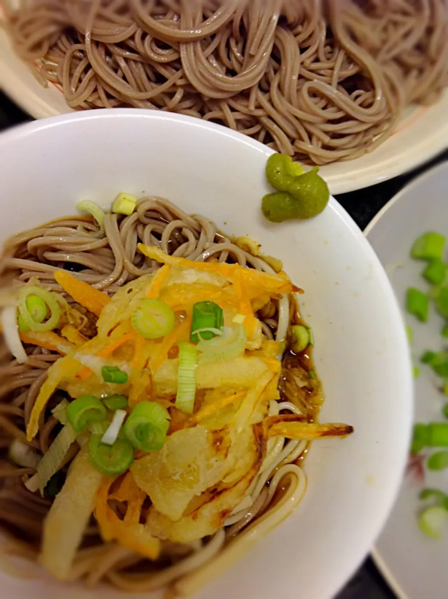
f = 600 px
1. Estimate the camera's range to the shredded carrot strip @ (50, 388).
19.3 cm
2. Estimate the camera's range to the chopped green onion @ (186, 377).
19.0 cm
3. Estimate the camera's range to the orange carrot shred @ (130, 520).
18.7 cm
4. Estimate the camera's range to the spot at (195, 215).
23.9 cm
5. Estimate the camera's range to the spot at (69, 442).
19.5 cm
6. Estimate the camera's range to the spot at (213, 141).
21.5 cm
